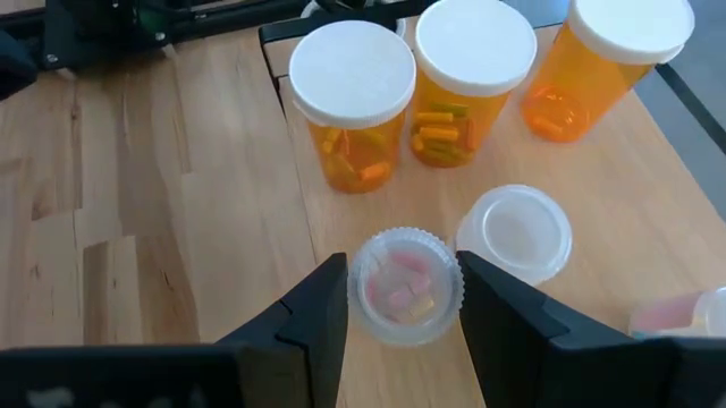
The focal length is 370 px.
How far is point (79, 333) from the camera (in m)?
0.289
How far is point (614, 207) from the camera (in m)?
0.179
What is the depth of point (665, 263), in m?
0.168
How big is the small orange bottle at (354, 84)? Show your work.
Real size ≈ 7.5 cm
Edges: (341, 21), (377, 187)
Apparent size = √((377 - 341)² + (187 - 21)²) = 170 px
